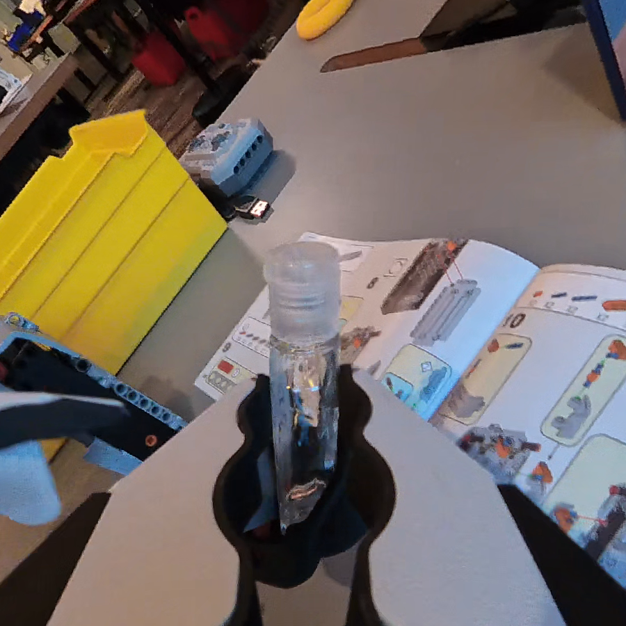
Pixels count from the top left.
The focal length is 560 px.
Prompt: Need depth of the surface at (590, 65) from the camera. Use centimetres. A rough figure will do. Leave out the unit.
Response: 32

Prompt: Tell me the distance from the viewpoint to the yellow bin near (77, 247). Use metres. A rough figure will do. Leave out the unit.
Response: 0.40

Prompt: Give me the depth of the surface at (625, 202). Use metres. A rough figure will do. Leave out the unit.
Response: 0.24

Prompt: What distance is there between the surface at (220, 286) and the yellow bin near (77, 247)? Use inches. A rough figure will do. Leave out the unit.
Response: 4

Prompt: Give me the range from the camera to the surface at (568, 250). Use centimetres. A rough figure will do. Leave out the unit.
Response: 24

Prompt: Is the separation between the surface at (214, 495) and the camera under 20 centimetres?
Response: Yes.

